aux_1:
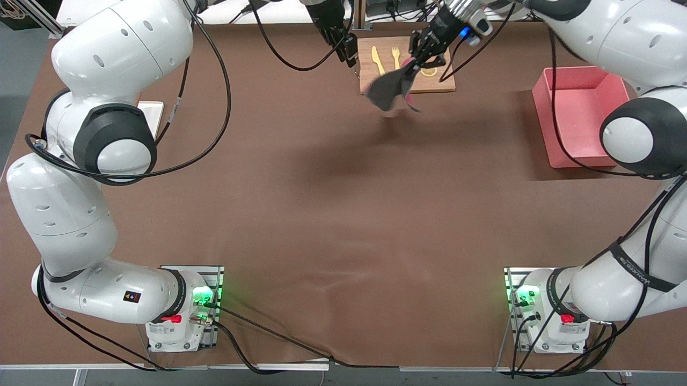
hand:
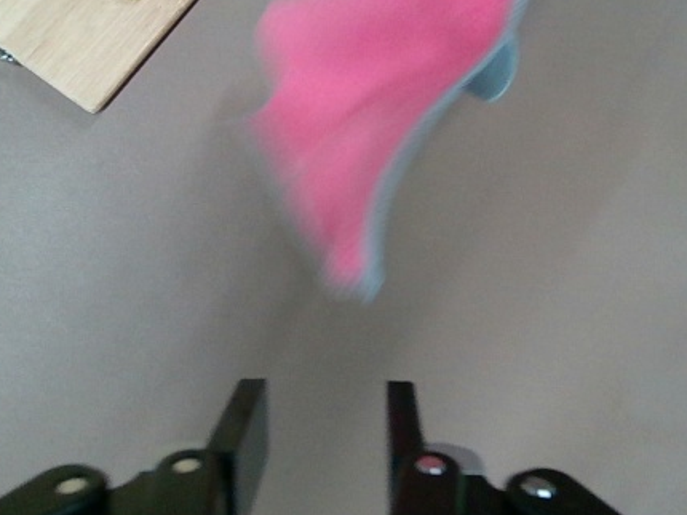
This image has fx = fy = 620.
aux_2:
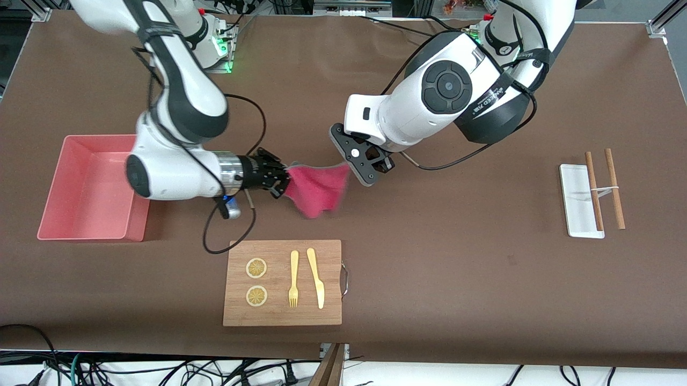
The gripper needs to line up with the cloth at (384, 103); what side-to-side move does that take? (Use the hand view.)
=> 0.7 inches to the right
